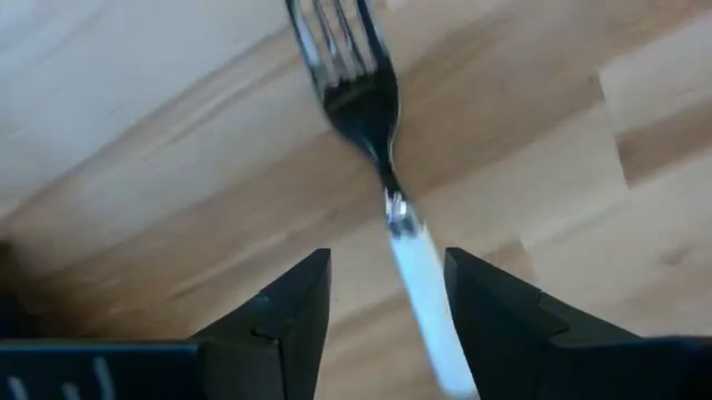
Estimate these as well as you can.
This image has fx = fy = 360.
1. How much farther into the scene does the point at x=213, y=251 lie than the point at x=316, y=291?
4.8 centimeters
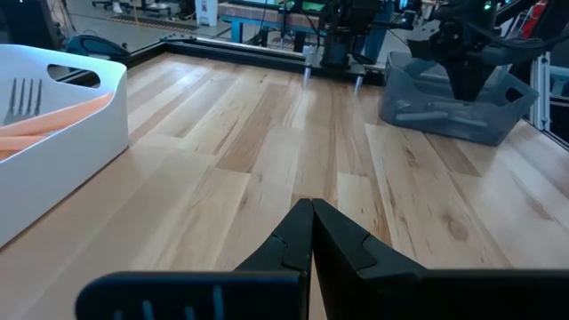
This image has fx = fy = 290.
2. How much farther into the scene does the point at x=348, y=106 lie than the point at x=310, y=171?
17.6 centimeters
